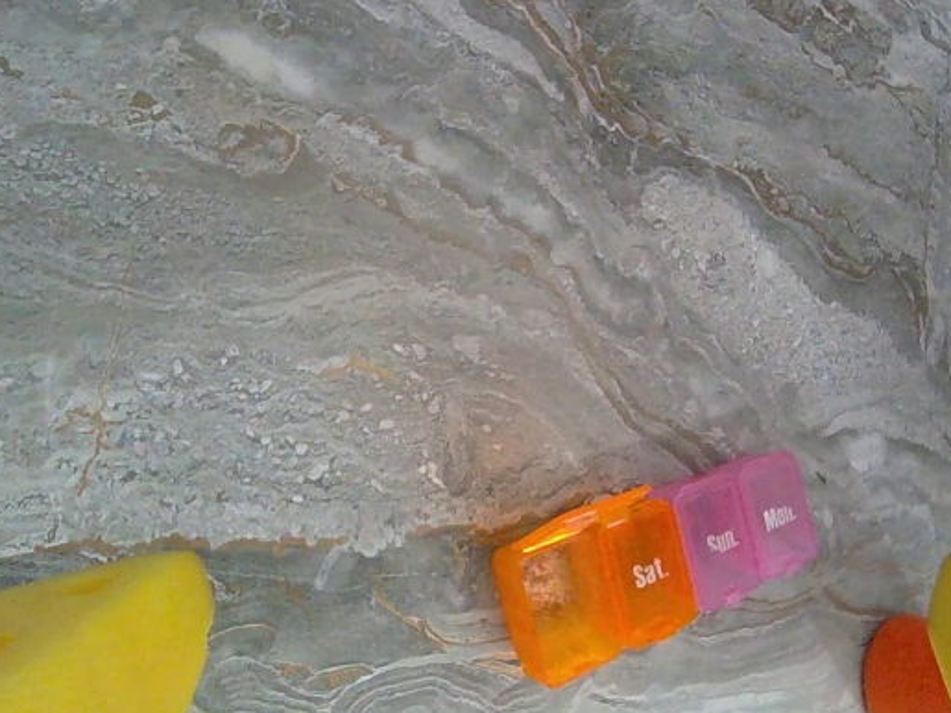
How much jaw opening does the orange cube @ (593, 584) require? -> Somewhere near 5.8cm.
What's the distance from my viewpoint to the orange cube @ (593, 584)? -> The depth is 21.1cm.
